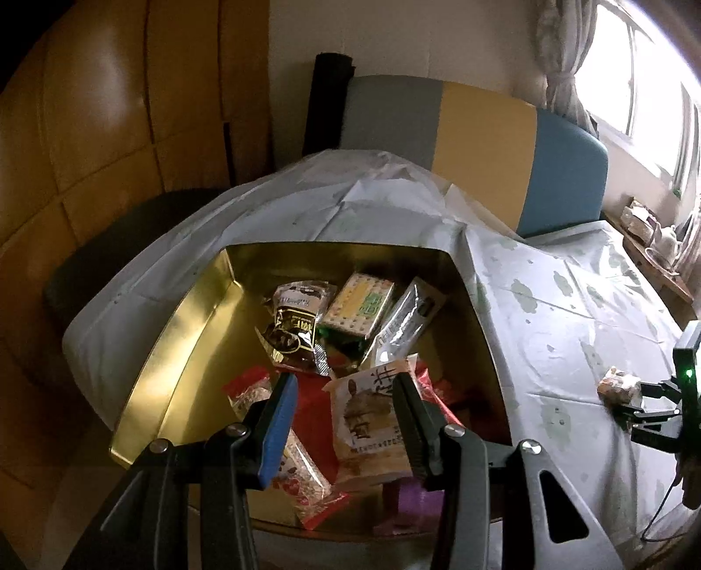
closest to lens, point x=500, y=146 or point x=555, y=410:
Point x=555, y=410.
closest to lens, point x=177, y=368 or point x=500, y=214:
Point x=177, y=368.
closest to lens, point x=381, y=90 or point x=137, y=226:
Point x=137, y=226.
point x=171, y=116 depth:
63 cm.
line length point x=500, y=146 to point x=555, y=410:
92 cm.
